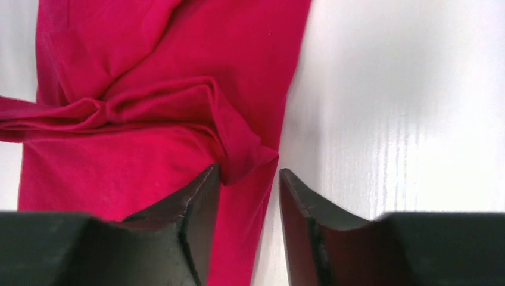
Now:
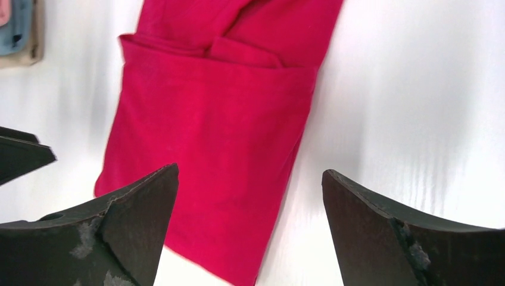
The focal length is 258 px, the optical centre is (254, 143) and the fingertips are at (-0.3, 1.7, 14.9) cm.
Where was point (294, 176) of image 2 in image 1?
[268, 217]
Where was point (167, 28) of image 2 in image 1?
[75, 37]
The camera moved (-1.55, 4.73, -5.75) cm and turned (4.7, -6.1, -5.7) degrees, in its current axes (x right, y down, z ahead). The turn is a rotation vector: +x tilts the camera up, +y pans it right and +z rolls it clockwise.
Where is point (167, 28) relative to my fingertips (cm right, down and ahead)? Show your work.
In image 1: (75, 37)
Lens distortion: small
With the camera's turn undone = (75, 37) rotated by (-4.7, 6.1, 5.7) degrees = (127, 52)
Disparity in x = 127 - 167 = -40 px
Pixels from centre = 127 - 254 = -127 px
Depth = (focal length × move right - pixels from centre × move ahead) / disparity = (258 × (-1.55) - (-127) × (-5.75)) / (-40) = (-399.9 - 730.25) / (-40) = -1130.15 / (-40) = 28.3 cm
Right of the camera ≈ -9.6 cm
Down from the camera ≈ -12.7 cm
Offset = (right, down, depth) - fingertips = (-9.6, -12.7, 28.3) - (-0.3, 1.7, 14.9) = (-9.3, -14.4, 13.4) cm
If I closed now, would that point be between the fingertips? no
